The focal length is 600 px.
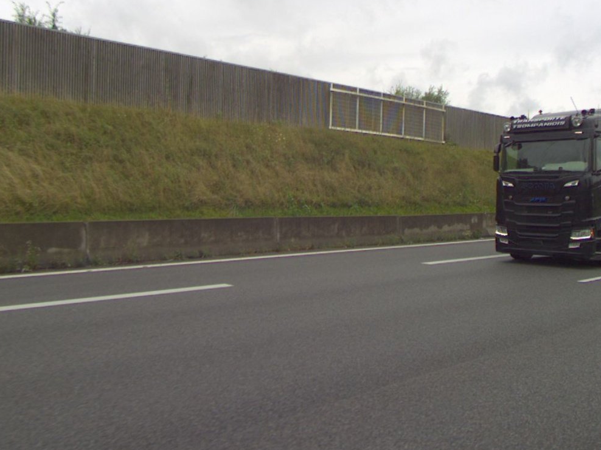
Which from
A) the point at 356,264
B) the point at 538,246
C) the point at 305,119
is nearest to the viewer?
the point at 356,264

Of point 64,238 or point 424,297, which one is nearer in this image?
point 424,297

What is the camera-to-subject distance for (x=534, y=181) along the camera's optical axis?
48.9 feet

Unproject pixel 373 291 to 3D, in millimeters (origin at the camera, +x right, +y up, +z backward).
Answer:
(1178, -1042, -9954)

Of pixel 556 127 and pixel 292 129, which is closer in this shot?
pixel 556 127

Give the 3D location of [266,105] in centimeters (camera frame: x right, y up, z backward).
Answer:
(-165, 550, -2856)

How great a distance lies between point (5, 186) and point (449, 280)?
1134 centimetres

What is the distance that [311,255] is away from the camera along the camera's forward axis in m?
16.3

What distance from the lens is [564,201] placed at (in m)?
14.4

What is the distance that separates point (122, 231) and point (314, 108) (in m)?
18.4

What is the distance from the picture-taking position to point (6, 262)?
39.3ft

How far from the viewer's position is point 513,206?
15.5m

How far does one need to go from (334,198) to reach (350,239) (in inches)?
171

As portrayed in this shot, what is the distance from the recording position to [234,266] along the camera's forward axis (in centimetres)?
1337

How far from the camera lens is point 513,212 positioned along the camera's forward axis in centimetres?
1531

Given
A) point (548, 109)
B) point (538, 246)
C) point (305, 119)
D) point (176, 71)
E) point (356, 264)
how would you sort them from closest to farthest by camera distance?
point (356, 264), point (538, 246), point (548, 109), point (176, 71), point (305, 119)

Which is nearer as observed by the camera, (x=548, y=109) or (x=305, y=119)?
(x=548, y=109)

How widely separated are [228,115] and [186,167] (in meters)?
6.99

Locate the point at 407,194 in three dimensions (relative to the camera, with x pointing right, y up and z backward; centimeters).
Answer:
(478, 132, -2728)

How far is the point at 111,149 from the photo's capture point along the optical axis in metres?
18.9

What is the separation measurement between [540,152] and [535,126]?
168 cm

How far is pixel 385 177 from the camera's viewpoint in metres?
27.7

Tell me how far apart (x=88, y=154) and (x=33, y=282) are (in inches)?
337
